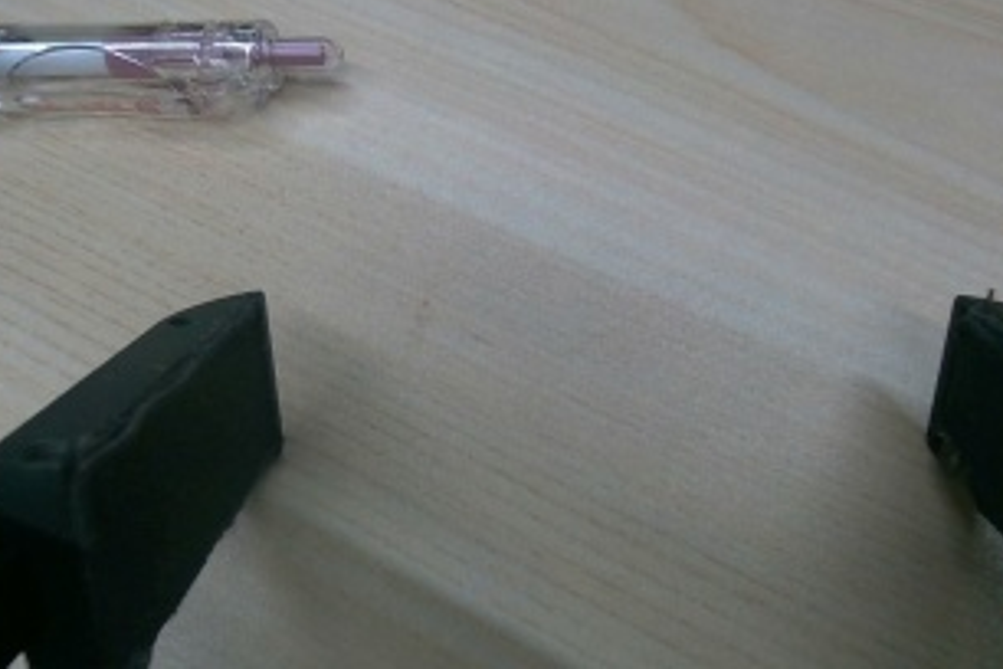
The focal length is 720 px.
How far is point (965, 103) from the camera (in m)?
0.12
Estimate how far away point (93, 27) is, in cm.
12.2
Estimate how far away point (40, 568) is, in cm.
5.4
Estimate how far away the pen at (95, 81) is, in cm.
11.7
